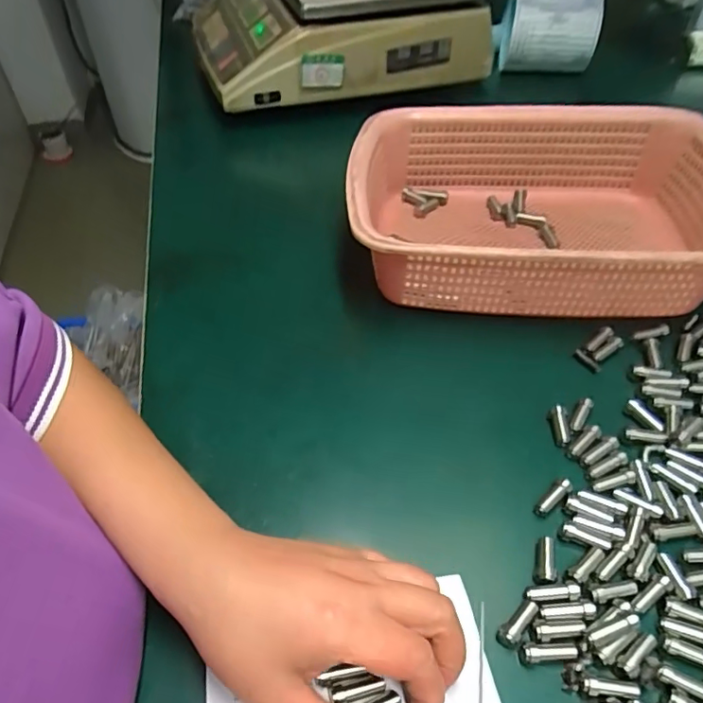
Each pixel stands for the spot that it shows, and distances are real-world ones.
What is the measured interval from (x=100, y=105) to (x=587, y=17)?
81.78 inches

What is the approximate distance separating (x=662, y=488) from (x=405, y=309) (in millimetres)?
222

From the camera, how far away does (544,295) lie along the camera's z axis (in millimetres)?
416

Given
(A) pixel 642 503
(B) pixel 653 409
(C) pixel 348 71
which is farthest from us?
(C) pixel 348 71

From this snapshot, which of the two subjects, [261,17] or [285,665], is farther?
[261,17]

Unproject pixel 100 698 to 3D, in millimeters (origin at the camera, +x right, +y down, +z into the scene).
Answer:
(-105, 145, 196)

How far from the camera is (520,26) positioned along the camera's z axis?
2.593 feet

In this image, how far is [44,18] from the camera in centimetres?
208.7

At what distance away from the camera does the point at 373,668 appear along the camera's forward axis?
0.206 m

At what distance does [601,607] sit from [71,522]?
26.9cm

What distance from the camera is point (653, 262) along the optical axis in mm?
383

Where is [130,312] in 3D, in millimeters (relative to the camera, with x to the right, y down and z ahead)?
(-486, -69, 1172)

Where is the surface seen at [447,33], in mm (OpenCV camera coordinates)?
(103, -347, 693)

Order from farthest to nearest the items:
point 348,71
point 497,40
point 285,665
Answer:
1. point 497,40
2. point 348,71
3. point 285,665

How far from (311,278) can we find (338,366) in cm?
11.6

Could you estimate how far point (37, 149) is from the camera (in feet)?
7.260

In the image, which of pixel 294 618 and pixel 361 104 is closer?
pixel 294 618

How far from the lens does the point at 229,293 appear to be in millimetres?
466

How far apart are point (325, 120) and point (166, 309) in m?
0.367

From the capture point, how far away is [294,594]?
0.213 metres

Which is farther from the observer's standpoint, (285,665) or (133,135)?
(133,135)

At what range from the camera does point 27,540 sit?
0.656 ft

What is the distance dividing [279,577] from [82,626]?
85mm
